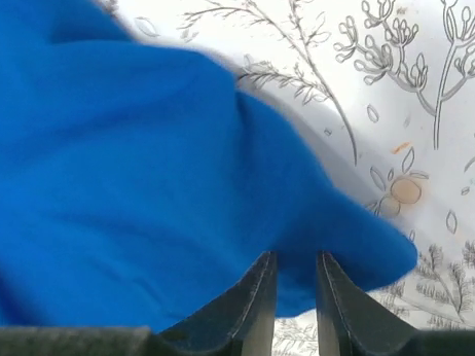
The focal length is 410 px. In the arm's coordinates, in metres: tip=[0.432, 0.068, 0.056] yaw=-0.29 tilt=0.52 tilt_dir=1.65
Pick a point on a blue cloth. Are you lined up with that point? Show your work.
Blue cloth: at (133, 182)
Going straight down, the gripper lands at: (304, 239)
Offset right in the picture ≈ -0.084 m
Offset up in the picture ≈ 0.015 m
Picture right, in the arm's axes = (cos(yaw), sin(yaw)) = (cos(-0.29), sin(-0.29)) = (0.958, -0.286)
Picture up, in the arm's axes = (-sin(yaw), cos(yaw)) = (0.286, 0.958)
Move = offset right * picture right + offset up * picture up = -0.084 * (0.958, -0.286) + 0.015 * (0.286, 0.958) = (-0.076, 0.038) m
Target = tip + move = (0.432, 0.068) + (-0.076, 0.038) = (0.356, 0.106) m
Length of the move = sqrt((-0.076)^2 + 0.038^2) = 0.085 m
Lined up (within 0.02 m)? 0.085 >= 0.02, so no
